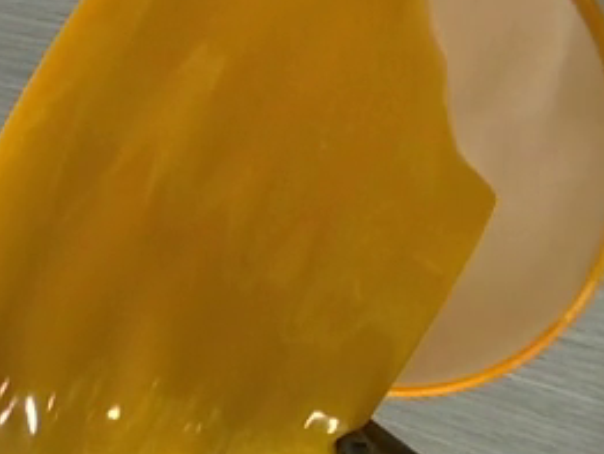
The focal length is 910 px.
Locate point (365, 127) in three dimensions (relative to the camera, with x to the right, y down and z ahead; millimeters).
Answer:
(8, -13, 129)

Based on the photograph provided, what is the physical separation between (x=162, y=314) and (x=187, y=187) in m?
0.017

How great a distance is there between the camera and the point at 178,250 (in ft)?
0.389

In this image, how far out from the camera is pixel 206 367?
12.4 centimetres

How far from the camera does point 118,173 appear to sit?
11.3 centimetres

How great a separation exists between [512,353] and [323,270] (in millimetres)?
55

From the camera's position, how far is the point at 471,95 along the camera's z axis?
16.0cm

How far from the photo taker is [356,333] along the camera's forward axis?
13.7cm

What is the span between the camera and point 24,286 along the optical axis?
110 mm

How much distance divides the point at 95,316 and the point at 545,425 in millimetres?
161

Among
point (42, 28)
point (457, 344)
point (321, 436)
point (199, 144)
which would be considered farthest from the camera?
point (42, 28)

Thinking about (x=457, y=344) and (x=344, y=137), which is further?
(x=457, y=344)

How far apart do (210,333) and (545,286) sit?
0.066 meters

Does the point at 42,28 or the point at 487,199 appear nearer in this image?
the point at 487,199

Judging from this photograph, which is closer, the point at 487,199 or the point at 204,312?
the point at 204,312

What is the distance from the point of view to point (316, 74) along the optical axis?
0.406 feet

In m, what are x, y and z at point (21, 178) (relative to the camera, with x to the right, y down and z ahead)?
(-0.034, -0.006, 0.108)

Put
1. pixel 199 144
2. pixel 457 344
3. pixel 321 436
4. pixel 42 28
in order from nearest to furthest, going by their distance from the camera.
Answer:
pixel 199 144 < pixel 321 436 < pixel 457 344 < pixel 42 28

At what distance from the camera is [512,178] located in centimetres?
16.0

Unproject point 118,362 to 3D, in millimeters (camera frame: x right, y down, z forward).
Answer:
(-24, 18, 118)

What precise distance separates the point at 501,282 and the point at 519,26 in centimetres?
4.3

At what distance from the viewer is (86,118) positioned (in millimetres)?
110
